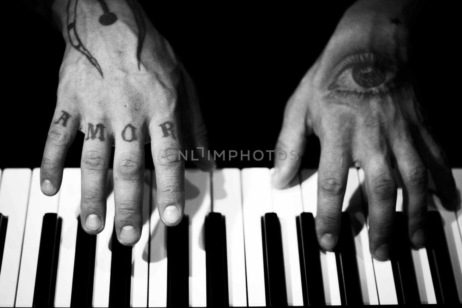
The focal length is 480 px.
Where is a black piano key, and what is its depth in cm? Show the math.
Location: (404, 263)
Edge pixels: (397, 212), (408, 303)
Apparent size = √((408 - 397)² + (303 - 212)²) = 92 px
Actual size ≈ 6.7 cm
Depth = focal length · actual size / apparent size = 480 · 6.7 / 92 = 35.0 cm
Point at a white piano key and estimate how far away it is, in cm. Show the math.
Location: (360, 238)
Edge pixels: (350, 168), (371, 304)
Apparent size = √((371 - 350)² + (304 - 168)²) = 138 px
Actual size ≈ 10.3 cm
Depth = focal length · actual size / apparent size = 480 · 10.3 / 138 = 35.8 cm
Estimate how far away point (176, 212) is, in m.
0.327
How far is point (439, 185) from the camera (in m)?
0.377
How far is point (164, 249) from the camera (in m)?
0.346
